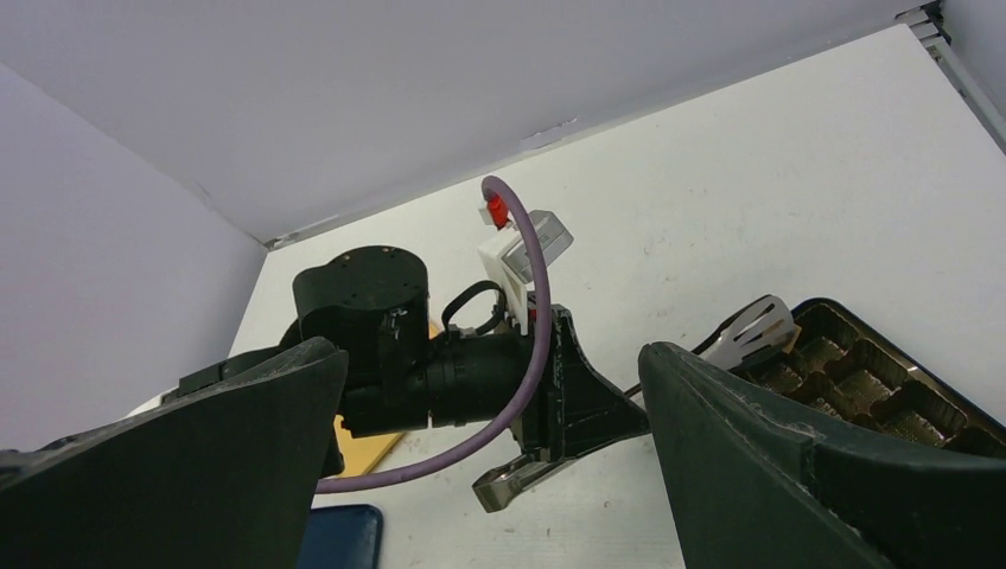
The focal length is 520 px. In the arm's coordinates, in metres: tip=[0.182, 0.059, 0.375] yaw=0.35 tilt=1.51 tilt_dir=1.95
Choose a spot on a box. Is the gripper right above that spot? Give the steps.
Box: at (884, 378)
Going straight down, the gripper lands at: (714, 545)
Offset right in the image ≈ 0.161 m
Offset up in the image ≈ 0.107 m
Image right, in the arm's axes = (cos(yaw), sin(yaw)) = (cos(0.35), sin(0.35)) = (0.939, 0.343)
Image up, in the arm's axes = (-sin(yaw), cos(yaw)) = (-0.343, 0.939)
Move = offset right * image right + offset up * image up = 0.161 * (0.939, 0.343) + 0.107 * (-0.343, 0.939) = (0.114, 0.156) m
Goal = tip + move = (0.182, 0.059) + (0.114, 0.156) = (0.296, 0.215) m
Distance to move = sqrt(0.114^2 + 0.156^2) = 0.193 m
Lined up (within 0.02 m)? 0.193 >= 0.02, so no
